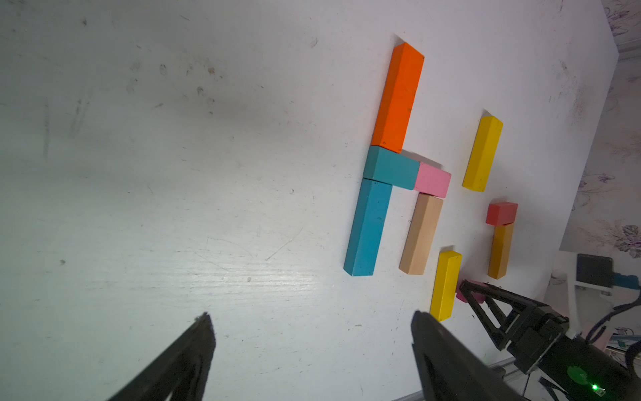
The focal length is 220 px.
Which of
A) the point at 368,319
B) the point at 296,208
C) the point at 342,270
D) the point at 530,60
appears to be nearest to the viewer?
the point at 296,208

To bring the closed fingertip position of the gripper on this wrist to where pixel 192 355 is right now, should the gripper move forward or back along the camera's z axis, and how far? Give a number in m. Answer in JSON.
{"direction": "back", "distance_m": 0.018}

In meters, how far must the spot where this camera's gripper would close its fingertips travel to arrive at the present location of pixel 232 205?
0.106

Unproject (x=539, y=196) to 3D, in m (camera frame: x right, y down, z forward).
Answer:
(0.428, -0.002, 0.431)

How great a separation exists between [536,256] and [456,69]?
0.461 metres

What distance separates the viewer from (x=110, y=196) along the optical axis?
13.4cm

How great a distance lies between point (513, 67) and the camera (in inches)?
12.25

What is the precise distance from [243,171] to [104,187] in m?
0.080

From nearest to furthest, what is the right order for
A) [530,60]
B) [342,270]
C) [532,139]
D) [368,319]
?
1. [342,270]
2. [368,319]
3. [530,60]
4. [532,139]

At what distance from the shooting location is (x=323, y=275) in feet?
0.717

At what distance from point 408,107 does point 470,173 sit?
0.152 meters

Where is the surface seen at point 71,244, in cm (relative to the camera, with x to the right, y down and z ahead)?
(-14.3, 2.5, 13.0)

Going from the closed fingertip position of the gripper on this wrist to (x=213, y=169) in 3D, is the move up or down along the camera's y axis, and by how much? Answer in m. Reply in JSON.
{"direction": "up", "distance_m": 0.069}

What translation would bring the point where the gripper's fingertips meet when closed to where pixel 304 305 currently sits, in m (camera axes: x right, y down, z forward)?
(-0.012, 0.046, 0.119)

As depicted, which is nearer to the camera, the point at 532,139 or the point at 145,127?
the point at 145,127

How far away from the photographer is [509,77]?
310 mm

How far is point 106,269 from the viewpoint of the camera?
0.459ft

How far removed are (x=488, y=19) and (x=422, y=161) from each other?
18.2cm

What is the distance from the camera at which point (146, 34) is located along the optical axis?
0.129 metres

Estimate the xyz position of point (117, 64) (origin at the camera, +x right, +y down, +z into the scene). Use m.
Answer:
(-0.113, -0.070, 0.126)

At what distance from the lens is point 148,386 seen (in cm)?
6.1

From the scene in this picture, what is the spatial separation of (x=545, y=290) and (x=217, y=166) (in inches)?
30.33

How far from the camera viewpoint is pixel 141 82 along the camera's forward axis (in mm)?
132

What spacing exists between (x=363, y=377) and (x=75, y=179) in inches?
12.81

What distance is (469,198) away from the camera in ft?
1.031

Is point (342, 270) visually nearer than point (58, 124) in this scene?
No

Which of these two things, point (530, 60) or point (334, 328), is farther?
point (530, 60)
